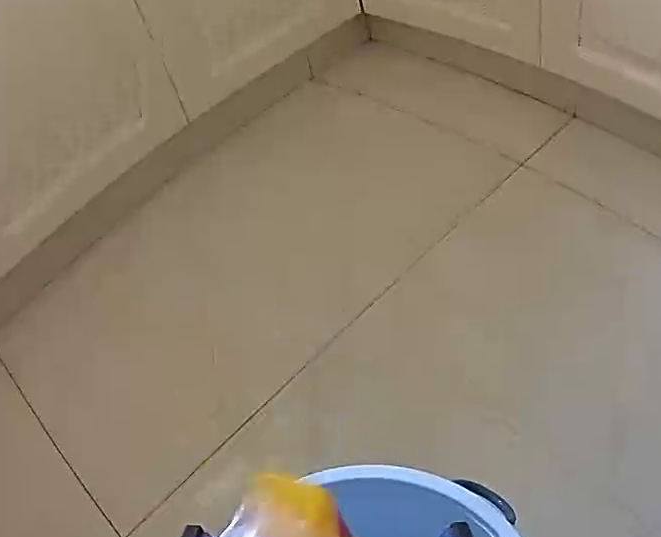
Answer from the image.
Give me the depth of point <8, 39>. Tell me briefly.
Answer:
Judging by eye, point <8, 39> is 29.3 inches from the camera.
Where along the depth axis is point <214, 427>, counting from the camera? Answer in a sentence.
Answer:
From where the picture was taken, point <214, 427> is about 29.5 inches away.
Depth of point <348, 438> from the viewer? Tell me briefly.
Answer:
The z-distance from the camera to point <348, 438> is 27.7 inches.
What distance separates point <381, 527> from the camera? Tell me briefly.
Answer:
Judging by eye, point <381, 527> is 17.5 inches from the camera.
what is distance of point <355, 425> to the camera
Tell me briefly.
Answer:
Point <355, 425> sits 28.0 inches from the camera.
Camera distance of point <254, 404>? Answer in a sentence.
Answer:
From where the picture was taken, point <254, 404> is about 29.9 inches away.
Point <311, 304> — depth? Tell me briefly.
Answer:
The photo places point <311, 304> at a depth of 33.2 inches.
